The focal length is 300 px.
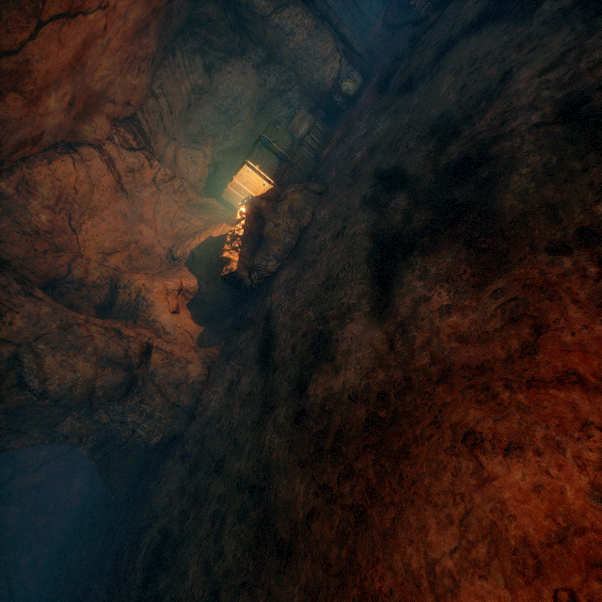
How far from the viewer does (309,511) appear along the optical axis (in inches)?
110

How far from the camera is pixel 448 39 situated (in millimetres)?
6109

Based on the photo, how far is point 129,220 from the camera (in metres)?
8.89

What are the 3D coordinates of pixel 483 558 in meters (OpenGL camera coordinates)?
(1.02, -1.43, -1.67)

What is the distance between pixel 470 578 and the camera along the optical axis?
1687 mm

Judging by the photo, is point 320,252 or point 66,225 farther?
point 66,225

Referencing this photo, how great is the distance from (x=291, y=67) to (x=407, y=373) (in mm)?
11725

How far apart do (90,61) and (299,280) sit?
5.71 metres

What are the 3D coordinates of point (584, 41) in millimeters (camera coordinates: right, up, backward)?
(2931, 2679, -3111)

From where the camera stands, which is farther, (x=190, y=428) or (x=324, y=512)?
(x=190, y=428)

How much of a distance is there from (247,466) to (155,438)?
3520 millimetres

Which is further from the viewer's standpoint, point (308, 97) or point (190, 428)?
point (308, 97)

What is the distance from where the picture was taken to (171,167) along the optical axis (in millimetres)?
10023

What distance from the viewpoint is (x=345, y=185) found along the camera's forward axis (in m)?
6.55

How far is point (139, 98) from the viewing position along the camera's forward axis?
26.2 ft

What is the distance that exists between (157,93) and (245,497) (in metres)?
10.6

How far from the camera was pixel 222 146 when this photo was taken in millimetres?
10547

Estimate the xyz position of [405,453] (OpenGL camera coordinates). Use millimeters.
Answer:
(821, -1197, -2357)

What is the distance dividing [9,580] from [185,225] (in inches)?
457

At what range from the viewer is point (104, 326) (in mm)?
6125

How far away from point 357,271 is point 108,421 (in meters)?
6.80

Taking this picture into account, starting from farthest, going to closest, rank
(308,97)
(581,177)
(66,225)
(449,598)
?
(308,97)
(66,225)
(581,177)
(449,598)

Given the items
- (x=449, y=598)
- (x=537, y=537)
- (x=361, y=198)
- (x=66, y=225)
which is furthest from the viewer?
(x=66, y=225)
